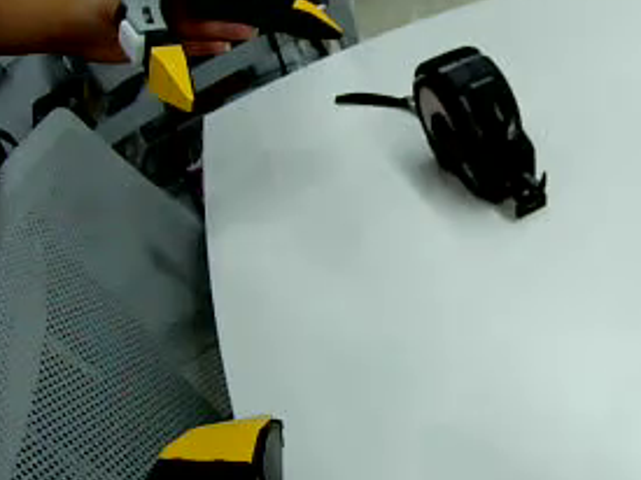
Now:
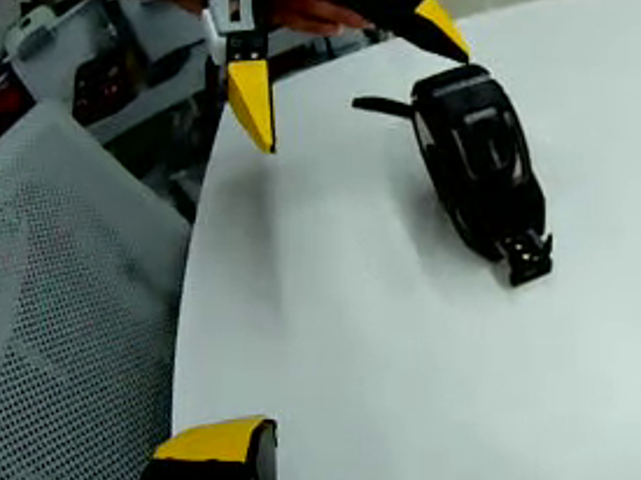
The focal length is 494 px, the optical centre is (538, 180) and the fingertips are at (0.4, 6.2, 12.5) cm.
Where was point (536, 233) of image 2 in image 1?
[530, 175]
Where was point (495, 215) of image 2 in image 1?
[498, 162]
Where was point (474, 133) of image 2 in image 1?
[479, 97]
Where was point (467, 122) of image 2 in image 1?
[473, 88]
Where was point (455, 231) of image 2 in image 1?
[461, 184]
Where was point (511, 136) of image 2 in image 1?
[506, 98]
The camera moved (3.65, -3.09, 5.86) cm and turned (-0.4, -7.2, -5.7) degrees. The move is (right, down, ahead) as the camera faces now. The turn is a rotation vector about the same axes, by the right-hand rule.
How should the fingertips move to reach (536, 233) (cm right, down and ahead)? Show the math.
Match in image 1: (530, 175)
Lens distortion: small
Corrected for the turn = (530, 175) rotated by (0.4, 7.2, 5.7) degrees = (593, 174)
Parallax in y = 174 - 233 = -59 px
Pixels from centre = 174 - 180 = -6 px
Depth = (focal length * move down - pixels from centre * move ahead) / parallax = (494 * (-3.09) - (-6) * 5.86) / (-59) = (-1526.46 - (-35.16)) / (-59) = -1491.3 / (-59) = 25.3 cm
Right of the camera = (x - centre x) * depth / focal length = (536 - 538) * 25.3 / 494 = -0.1 cm
Down from the camera = (y - centre y) * depth / focal length = (233 - 180) * 25.3 / 494 = 2.7 cm
Offset = (right, down, depth) - fingertips = (-0.1, 2.7, 25.3) - (0.4, 6.2, 12.5) = (-0.5, -3.5, 12.8) cm
Between the fingers? no
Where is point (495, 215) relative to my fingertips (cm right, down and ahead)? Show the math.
Match in image 1: (498, 162)
Lens distortion: small
Corrected for the turn = (498, 162) rotated by (0.4, 7.2, 5.7) degrees = (562, 158)
Parallax in x = 562 - 495 = 67 px
Pixels from centre = 562 - 538 = 24 px
Depth = (focal length * move right - pixels from centre * move ahead) / parallax = (494 * 3.65 - 24 * 5.86) / 67 = (1803.1 - 140.64) / 67 = 1662.46 / 67 = 24.8 cm
Right of the camera = (x - centre x) * depth / focal length = (495 - 538) * 24.8 / 494 = -2.2 cm
Down from the camera = (y - centre y) * depth / focal length = (215 - 180) * 24.8 / 494 = 1.8 cm
Offset = (right, down, depth) - fingertips = (-2.2, 1.8, 24.8) - (0.4, 6.2, 12.5) = (-2.6, -4.4, 12.3) cm
Between the fingers? no
